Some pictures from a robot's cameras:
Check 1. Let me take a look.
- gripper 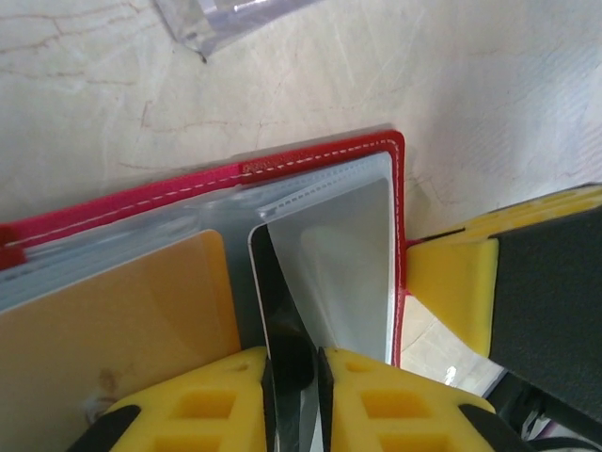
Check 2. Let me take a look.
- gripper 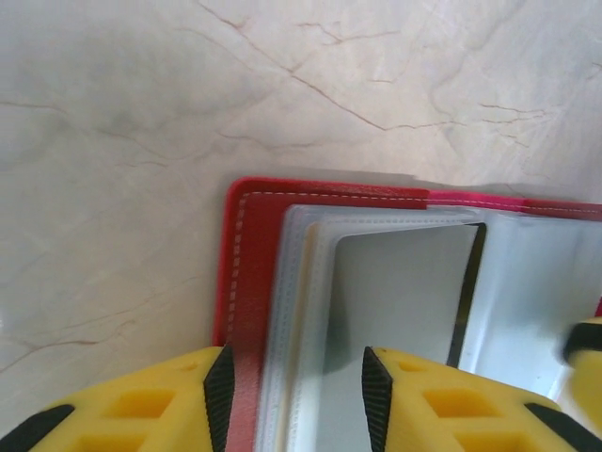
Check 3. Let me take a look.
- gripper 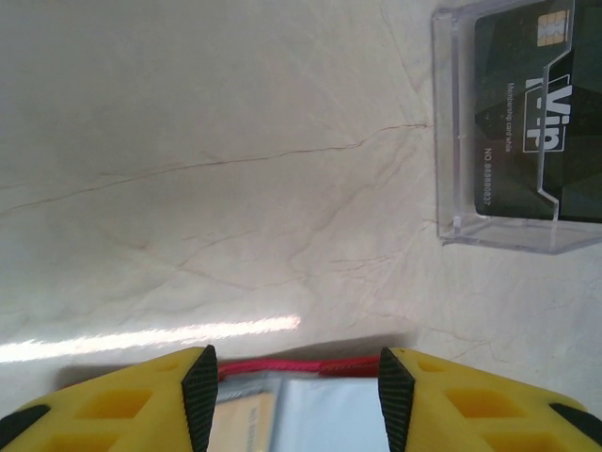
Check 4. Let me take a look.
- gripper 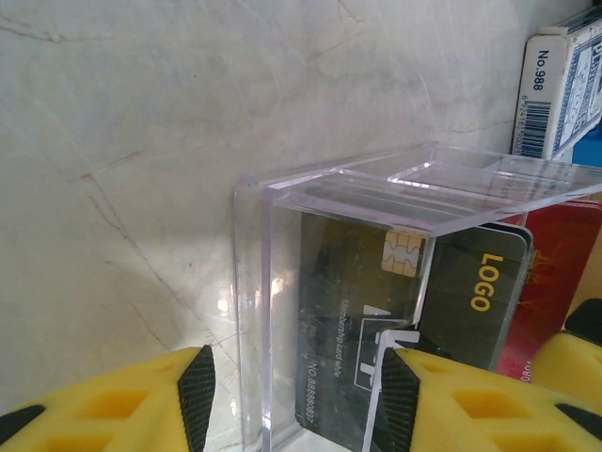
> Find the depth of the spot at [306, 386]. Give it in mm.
Looks like 125 millimeters.
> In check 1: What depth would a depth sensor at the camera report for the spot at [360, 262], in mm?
About 112 millimeters.
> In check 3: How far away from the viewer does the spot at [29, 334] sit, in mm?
It's roughly 116 millimeters from the lens.
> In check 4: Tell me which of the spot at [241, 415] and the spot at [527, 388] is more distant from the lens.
the spot at [241, 415]
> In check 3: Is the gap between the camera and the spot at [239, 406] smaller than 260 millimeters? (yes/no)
Yes
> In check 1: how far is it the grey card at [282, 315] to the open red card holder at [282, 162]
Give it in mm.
Just about 37 millimeters.
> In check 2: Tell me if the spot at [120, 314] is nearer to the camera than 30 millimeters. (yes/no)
No
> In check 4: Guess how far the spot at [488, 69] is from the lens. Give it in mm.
The camera is 159 millimeters from the spot at [488, 69].
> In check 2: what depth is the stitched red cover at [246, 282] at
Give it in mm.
Somewhere near 91 millimeters.
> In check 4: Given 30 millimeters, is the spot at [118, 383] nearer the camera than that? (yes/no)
No
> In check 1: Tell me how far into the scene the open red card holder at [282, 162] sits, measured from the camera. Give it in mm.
The camera is 89 millimeters from the open red card holder at [282, 162].
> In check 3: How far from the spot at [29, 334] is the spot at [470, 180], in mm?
approx 197 millimeters
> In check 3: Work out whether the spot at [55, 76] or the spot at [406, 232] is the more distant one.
Looks like the spot at [406, 232].
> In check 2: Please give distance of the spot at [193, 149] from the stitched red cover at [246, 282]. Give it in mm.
About 34 millimeters apart.
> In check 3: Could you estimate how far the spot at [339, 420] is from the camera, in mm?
About 171 millimeters from the camera.
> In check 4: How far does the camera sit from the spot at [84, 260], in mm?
76 millimeters, roughly.
